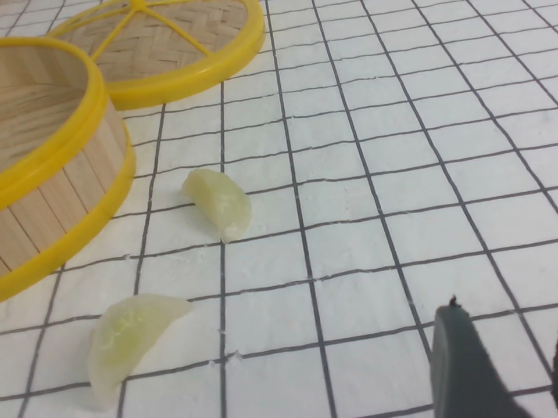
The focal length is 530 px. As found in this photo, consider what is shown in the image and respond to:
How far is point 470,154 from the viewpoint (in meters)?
0.335

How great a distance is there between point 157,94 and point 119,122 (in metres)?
0.074

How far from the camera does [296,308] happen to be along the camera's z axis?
269 mm

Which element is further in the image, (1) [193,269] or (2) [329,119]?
(2) [329,119]

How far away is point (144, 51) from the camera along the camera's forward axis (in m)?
0.461

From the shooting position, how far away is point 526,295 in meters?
0.250

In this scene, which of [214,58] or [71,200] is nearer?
[71,200]

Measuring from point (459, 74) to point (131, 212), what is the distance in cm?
26.6

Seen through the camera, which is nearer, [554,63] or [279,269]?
[279,269]

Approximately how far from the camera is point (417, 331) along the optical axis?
0.808ft

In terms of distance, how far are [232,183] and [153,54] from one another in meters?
0.193

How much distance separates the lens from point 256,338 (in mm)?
260

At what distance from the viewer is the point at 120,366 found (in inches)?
9.95

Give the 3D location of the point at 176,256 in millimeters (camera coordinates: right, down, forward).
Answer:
(-59, 28, 311)

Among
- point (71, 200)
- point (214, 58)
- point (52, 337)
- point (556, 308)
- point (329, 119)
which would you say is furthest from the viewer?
point (214, 58)

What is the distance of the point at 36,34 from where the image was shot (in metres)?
0.589

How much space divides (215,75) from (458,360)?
1.312ft

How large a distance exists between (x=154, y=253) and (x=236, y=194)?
6.0cm

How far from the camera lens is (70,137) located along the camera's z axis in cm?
30.9

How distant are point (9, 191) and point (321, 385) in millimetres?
189

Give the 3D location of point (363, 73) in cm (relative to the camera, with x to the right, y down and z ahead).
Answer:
(6.9, -11.1, 43.2)

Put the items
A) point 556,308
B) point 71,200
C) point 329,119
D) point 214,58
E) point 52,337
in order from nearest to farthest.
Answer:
point 556,308 → point 52,337 → point 71,200 → point 329,119 → point 214,58

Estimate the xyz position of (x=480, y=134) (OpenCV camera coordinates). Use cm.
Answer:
(13.5, -5.0, 34.7)
